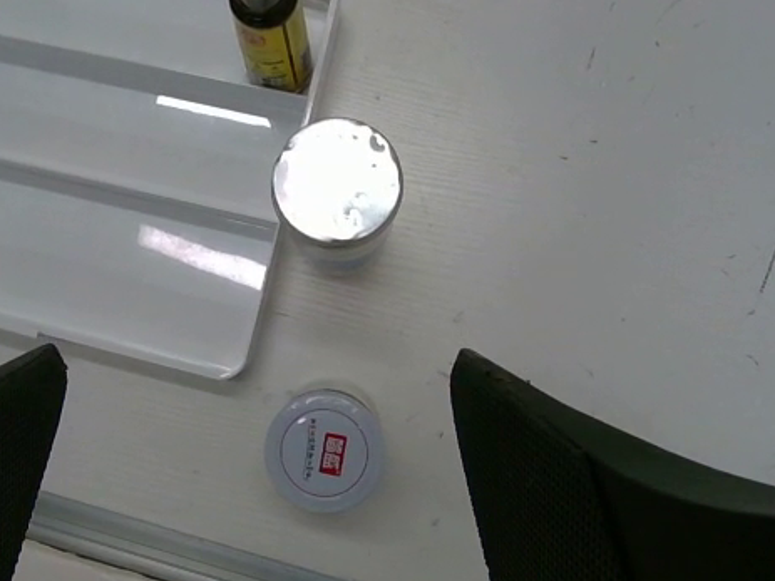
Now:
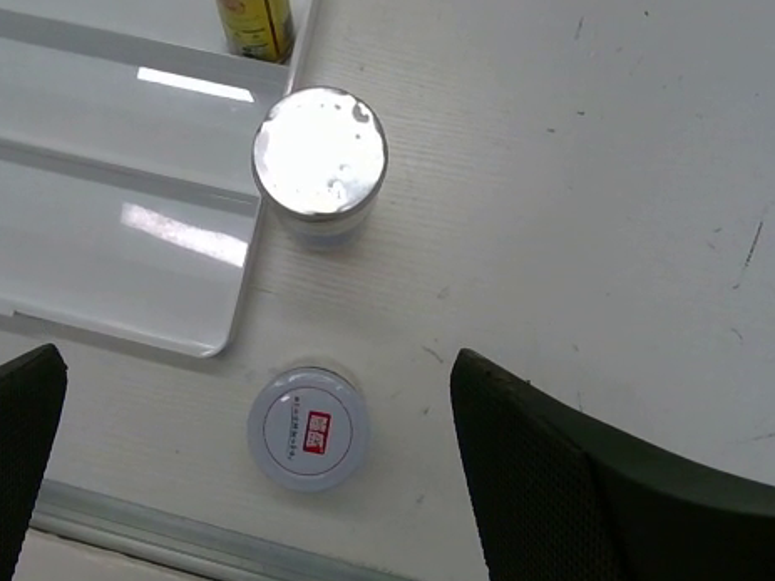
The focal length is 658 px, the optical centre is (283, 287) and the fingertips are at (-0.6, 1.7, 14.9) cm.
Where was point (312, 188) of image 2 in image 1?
[329, 216]
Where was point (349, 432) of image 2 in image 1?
[364, 454]
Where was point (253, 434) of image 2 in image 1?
[270, 455]
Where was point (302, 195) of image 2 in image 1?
[319, 221]
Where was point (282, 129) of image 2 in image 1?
[300, 159]
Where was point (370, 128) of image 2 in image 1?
[386, 157]
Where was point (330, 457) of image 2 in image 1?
[346, 479]
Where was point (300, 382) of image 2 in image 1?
[317, 404]
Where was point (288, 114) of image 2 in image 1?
[307, 144]
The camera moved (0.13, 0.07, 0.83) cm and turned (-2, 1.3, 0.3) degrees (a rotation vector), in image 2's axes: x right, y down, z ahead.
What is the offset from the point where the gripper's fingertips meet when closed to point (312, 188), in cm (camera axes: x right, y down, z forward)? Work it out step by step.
Match in image 1: (329, 216)
Lens distortion: small
Corrected for the turn = (329, 216) rotated by (2, -1.3, -0.3) degrees = (314, 193)
Disparity in y = 193 − 188 = 5 px, too small to triangulate
Estimated depth ≈ 27.8 cm
Right of the camera = (x − centre x) × depth / focal length = (312 − 283) × 27.8 / 658 = 1.2 cm
Down from the camera = (y − centre y) × depth / focal length = (188 − 287) × 27.8 / 658 = -4.2 cm
Offset = (right, down, depth) − fingertips = (1.2, -4.2, 27.8) − (-0.6, 1.7, 14.9) = (1.8, -5.9, 12.9) cm
Is that point where the fingertips would close? no
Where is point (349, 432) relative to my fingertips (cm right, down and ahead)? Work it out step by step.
Match in image 1: (364, 454)
Lens distortion: small
Corrected for the turn = (364, 454) rotated by (2, -1.3, -0.3) degrees = (349, 429)
Disparity in y = 429 − 432 = -3 px, too small to triangulate
Estimated depth ≈ 32.7 cm
Right of the camera = (x − centre x) × depth / focal length = (349 − 283) × 32.7 / 658 = 3.3 cm
Down from the camera = (y − centre y) × depth / focal length = (432 − 287) × 32.7 / 658 = 7.2 cm
Offset = (right, down, depth) − fingertips = (3.3, 7.2, 32.7) − (-0.6, 1.7, 14.9) = (3.9, 5.5, 17.8) cm
Is that point where the fingertips would close? no
